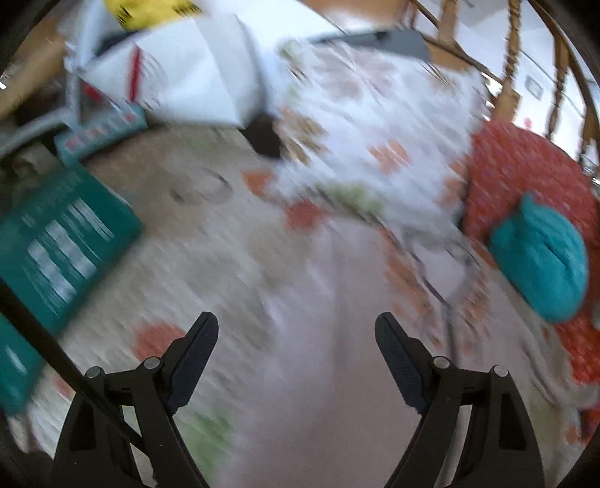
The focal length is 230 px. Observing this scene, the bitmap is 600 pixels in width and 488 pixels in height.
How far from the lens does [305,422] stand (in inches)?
6.97

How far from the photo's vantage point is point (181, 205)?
0.354 m

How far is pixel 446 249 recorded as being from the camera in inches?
16.50

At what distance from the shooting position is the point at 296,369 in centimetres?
22.2

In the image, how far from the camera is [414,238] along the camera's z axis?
42.2 cm

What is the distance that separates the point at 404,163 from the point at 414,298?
0.829ft

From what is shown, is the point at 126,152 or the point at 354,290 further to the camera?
the point at 126,152

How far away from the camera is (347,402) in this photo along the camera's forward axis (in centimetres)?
19.6

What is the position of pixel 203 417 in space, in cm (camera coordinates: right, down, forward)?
(-8.5, 14.9, 15.6)

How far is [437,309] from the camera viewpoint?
0.997 feet

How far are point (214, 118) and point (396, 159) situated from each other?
1.426ft

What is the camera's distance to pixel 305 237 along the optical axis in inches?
14.61

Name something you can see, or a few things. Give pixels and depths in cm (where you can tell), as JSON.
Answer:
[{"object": "green box", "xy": [64, 240]}, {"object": "quilted bedspread", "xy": [210, 240], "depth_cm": 31.8}, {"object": "floral pillow", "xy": [375, 131], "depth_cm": 38.5}, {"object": "white bag", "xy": [188, 83], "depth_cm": 38.0}, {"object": "pale pink zip-up garment", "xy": [338, 338], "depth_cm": 25.4}]

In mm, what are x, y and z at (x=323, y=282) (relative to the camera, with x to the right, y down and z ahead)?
(37, 42, 316)

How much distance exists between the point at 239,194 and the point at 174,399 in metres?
0.391

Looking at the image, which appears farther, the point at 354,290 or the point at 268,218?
the point at 268,218

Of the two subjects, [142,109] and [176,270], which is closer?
[176,270]

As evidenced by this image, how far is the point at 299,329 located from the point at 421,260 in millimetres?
270
